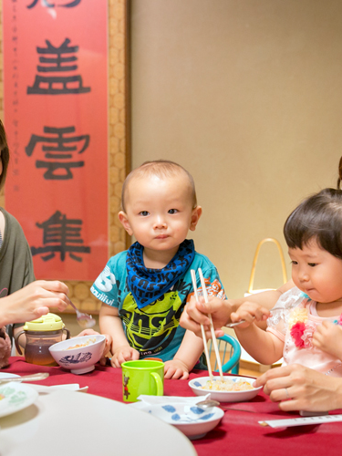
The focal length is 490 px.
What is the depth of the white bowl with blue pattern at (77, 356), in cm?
126.0
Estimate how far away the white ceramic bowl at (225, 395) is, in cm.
101.3
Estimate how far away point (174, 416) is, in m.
0.859
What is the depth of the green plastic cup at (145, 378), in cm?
102.1
